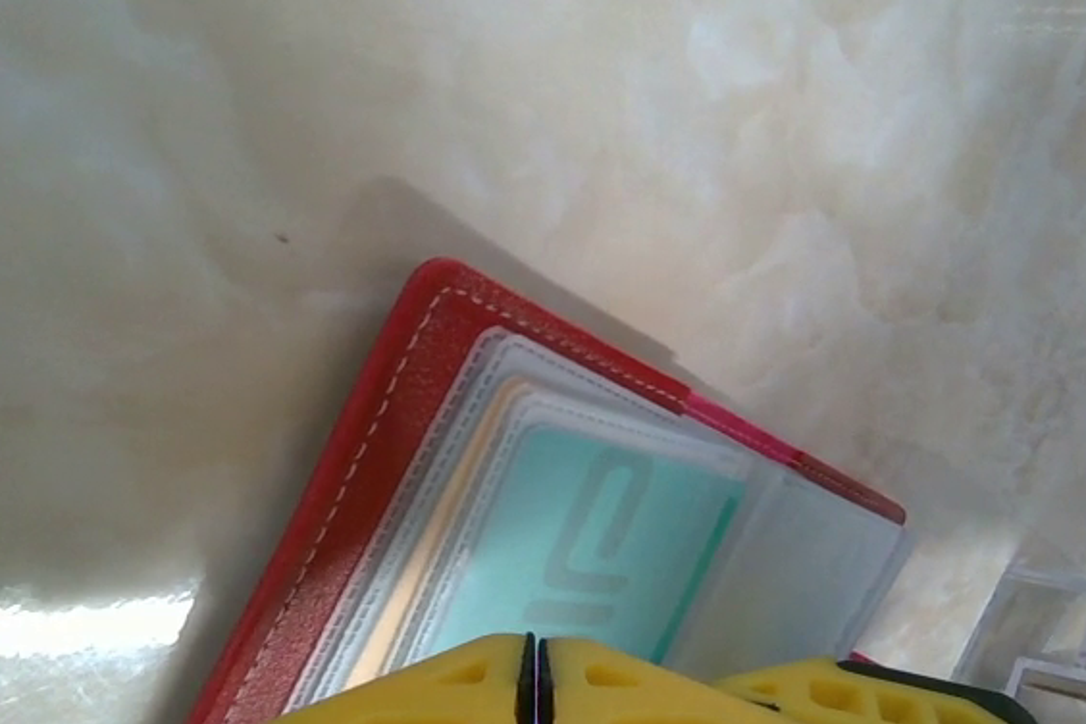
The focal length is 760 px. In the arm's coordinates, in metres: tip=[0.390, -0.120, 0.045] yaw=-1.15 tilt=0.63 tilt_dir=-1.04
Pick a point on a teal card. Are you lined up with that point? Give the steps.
Teal card: pixel (597, 534)
Where the gripper would land if lowered straight down: (444, 578)
Error right in the image ≈ 0.030 m
Error up in the image ≈ -0.004 m
Image right, in the arm's axes = (cos(yaw), sin(yaw)) = (cos(-1.15), sin(-1.15)) = (0.408, -0.913)
Image up, in the arm's axes = (-sin(yaw), cos(yaw)) = (0.913, 0.408)
Move = error right * image right + error up * image up = 0.030 * (0.408, -0.913) + (-0.004) * (0.913, 0.408) = (0.009, -0.029) m
Target = tip + move = (0.390, -0.120) + (0.009, -0.029) = (0.399, -0.149) m
Distance to move = sqrt(0.009^2 + (-0.029)^2) = 0.030 m
Lined up (within 0.02 m)? 0.030 >= 0.02, so no
